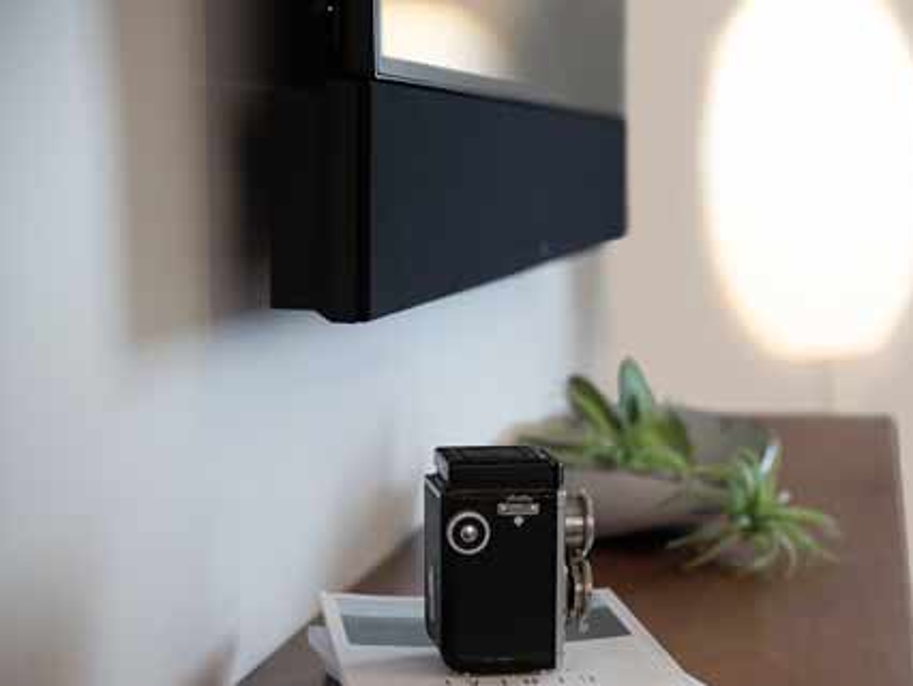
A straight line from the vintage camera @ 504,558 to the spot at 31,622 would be 29cm long.
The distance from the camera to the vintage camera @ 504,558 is 172cm.
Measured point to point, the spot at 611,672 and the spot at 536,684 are 6cm apart.
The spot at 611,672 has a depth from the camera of 175cm.
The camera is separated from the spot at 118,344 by 169cm.
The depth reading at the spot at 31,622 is 160cm.
